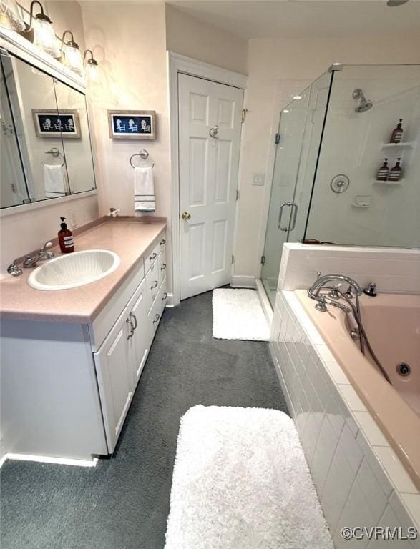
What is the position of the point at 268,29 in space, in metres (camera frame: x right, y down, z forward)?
(0.48, -2.02, 2.06)

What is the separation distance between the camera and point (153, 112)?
1958 millimetres

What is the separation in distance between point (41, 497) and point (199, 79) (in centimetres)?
280

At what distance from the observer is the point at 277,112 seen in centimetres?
241

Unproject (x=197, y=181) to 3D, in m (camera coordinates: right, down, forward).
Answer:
(-0.12, -0.87, 2.34)

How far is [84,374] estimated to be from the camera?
99cm

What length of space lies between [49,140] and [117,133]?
69cm

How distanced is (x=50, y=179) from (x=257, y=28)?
204 cm

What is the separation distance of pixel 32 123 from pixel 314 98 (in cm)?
187

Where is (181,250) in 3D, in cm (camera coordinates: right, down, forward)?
(-28, -24, 246)

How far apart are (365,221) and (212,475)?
2.19 meters

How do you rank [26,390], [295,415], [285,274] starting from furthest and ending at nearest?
[285,274]
[295,415]
[26,390]

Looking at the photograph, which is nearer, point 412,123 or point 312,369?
point 312,369

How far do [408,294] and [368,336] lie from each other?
46 centimetres

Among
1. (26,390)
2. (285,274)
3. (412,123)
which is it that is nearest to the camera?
(26,390)

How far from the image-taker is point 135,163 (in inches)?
82.8

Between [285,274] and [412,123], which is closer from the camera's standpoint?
[285,274]

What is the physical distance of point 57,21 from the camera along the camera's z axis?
152 centimetres

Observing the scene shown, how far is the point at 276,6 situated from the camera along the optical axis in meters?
1.75

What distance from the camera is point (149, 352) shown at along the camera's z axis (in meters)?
1.91

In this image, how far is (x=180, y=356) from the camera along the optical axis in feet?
6.23

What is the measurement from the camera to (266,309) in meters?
2.40

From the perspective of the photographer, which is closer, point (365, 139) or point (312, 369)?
point (312, 369)
